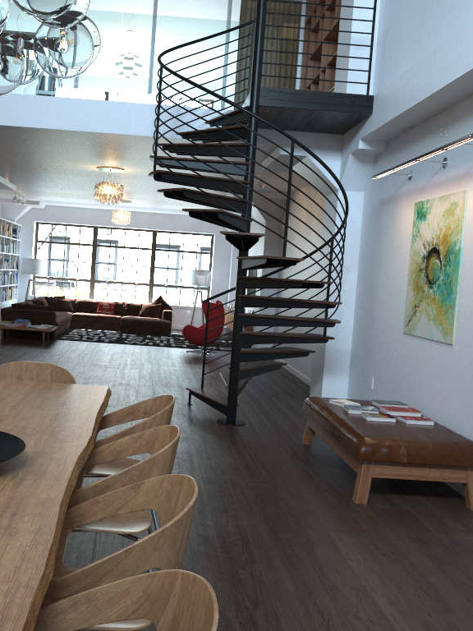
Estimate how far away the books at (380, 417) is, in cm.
562.8
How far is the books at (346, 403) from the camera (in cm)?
620.8
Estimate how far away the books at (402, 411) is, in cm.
594.1
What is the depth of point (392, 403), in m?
6.238
